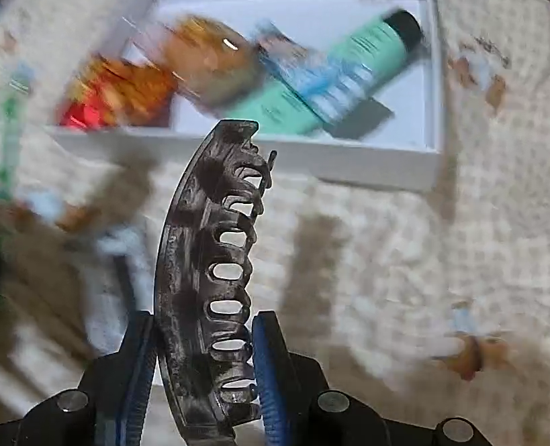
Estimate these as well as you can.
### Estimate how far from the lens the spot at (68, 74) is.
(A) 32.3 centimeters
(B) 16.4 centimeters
A

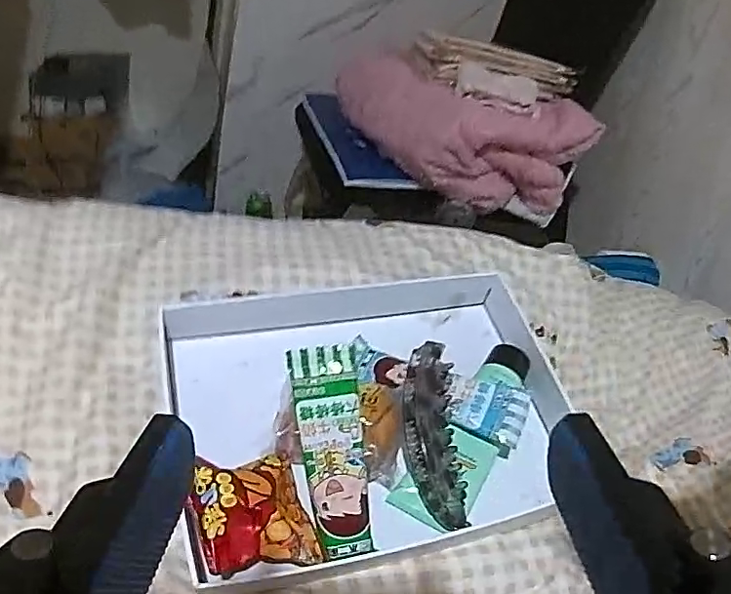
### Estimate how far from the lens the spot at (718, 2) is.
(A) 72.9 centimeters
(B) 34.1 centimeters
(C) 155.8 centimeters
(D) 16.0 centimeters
A

